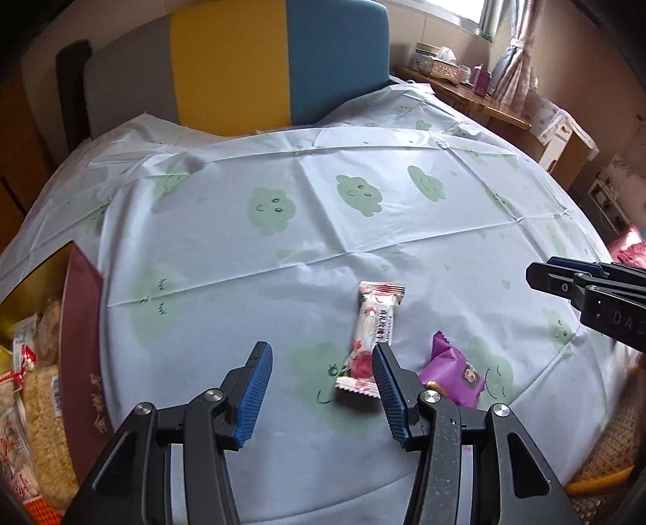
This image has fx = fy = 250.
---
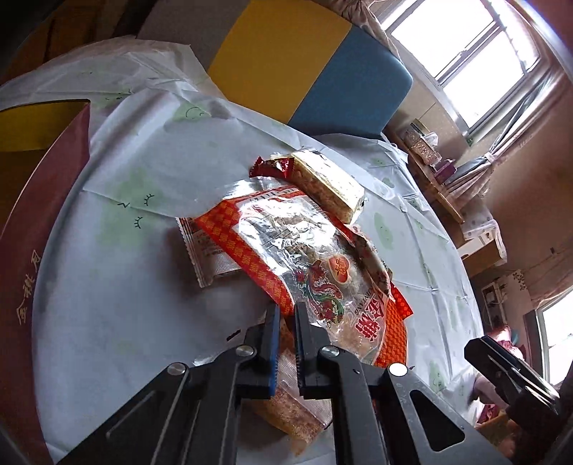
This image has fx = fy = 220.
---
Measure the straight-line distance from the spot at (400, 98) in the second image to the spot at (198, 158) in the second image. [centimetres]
They're about 94.5 cm apart.
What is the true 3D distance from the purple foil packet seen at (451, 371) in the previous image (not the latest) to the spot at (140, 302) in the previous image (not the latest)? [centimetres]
About 22.0 cm apart.
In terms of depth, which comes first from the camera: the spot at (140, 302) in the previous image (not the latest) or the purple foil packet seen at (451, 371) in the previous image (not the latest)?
The purple foil packet seen at (451, 371) in the previous image (not the latest) is in front.
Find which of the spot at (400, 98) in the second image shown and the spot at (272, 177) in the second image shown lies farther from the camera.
Farther: the spot at (400, 98) in the second image shown
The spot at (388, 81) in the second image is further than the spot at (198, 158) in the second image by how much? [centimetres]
Approximately 44.4 cm.
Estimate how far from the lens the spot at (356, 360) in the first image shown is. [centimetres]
It's roughly 14.2 cm from the lens.
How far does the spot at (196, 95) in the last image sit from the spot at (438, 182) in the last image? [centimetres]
It comes to 123.8 cm.
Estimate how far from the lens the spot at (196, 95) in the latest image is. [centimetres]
About 23.5 cm.
